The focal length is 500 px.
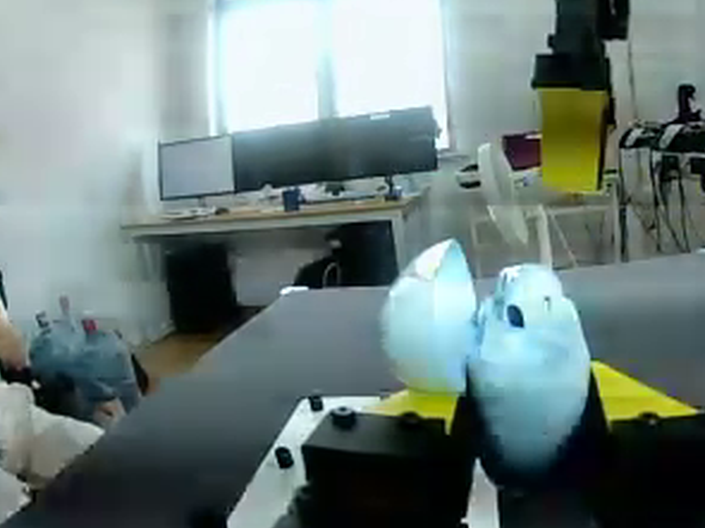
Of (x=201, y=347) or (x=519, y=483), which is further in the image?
(x=201, y=347)

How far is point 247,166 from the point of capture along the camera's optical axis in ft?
8.869

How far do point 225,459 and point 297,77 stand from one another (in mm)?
2911

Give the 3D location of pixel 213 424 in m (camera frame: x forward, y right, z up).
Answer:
(0.412, -0.127, -0.138)

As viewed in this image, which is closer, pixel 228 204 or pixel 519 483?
pixel 519 483

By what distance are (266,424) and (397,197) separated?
6.470 feet

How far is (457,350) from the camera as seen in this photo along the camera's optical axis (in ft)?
0.334

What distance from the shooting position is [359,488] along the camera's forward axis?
7.8cm

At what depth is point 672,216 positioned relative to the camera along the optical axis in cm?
188.3

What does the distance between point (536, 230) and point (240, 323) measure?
1.978m

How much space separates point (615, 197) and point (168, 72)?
2801mm

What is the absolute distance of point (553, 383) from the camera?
93 millimetres

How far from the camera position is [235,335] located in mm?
642

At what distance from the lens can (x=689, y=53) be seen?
2.082 metres

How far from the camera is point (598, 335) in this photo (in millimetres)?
448

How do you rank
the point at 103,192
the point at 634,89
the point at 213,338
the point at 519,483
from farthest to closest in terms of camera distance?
the point at 213,338 > the point at 103,192 > the point at 634,89 > the point at 519,483

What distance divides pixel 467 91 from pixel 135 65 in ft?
6.673

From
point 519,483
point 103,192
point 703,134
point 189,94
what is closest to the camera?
point 519,483

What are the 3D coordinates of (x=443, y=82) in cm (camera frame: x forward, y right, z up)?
(264.8, 48.1, 101.0)

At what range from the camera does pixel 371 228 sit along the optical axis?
2282 mm

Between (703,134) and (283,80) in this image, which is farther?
(283,80)

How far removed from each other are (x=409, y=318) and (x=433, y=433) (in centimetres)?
2.5

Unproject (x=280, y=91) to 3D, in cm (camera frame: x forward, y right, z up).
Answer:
(301.7, -49.0, 103.2)
